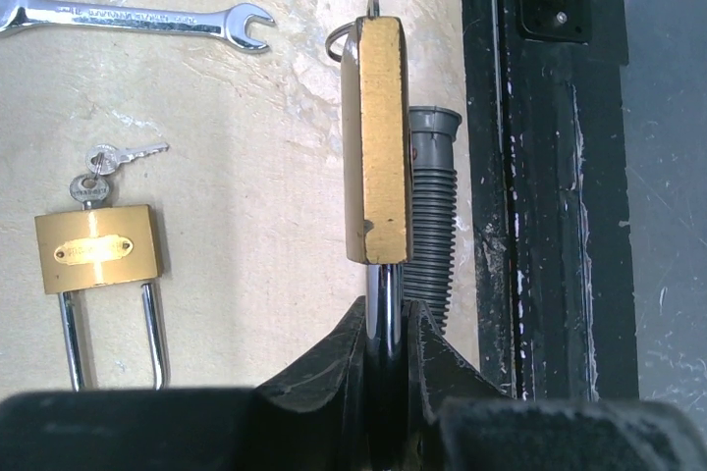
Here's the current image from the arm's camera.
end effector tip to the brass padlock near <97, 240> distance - 20.1 cm
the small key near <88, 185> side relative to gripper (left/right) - Left
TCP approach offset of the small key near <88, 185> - 11.1 cm
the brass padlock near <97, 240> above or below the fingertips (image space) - Above
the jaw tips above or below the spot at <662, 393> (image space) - Above
